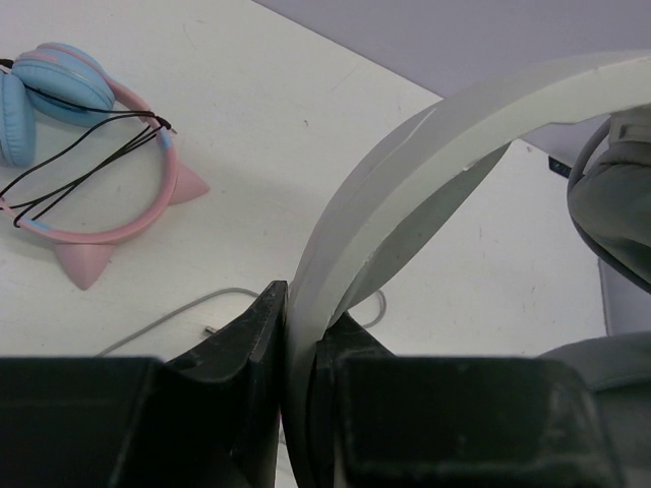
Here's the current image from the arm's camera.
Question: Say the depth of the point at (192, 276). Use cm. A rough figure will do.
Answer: about 44 cm

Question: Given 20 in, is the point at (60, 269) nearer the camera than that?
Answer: yes

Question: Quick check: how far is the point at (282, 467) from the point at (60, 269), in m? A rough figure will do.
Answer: about 0.30 m

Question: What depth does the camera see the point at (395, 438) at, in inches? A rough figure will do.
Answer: about 1 in

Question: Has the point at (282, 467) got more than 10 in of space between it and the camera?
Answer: yes

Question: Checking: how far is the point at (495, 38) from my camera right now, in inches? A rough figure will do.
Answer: about 23 in

